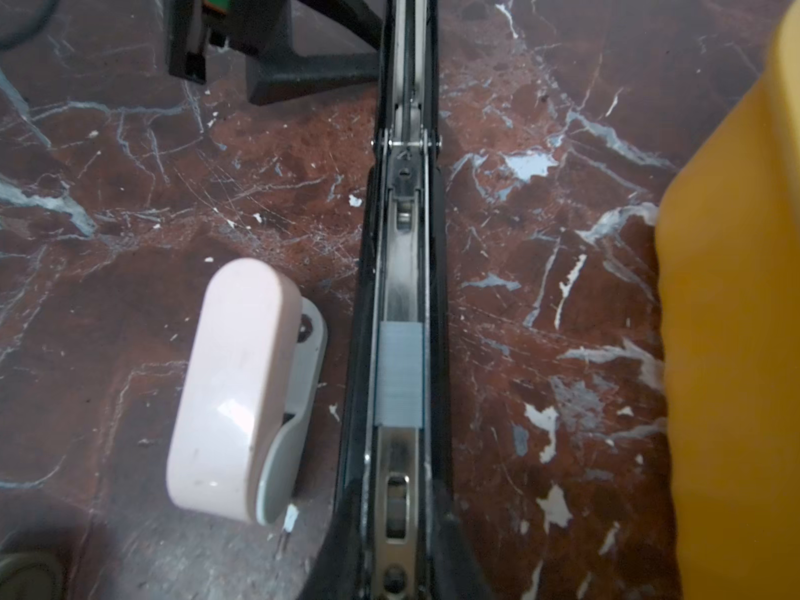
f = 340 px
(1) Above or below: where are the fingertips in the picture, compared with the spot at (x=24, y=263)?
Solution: Below
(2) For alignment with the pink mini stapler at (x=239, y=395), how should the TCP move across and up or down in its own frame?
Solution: Left 0.037 metres and up 0.029 metres
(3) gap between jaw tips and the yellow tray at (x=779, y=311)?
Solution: Approximately 0.098 metres
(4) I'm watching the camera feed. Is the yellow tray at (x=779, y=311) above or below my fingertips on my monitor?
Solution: Above
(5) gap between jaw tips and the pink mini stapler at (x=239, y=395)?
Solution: Approximately 0.048 metres
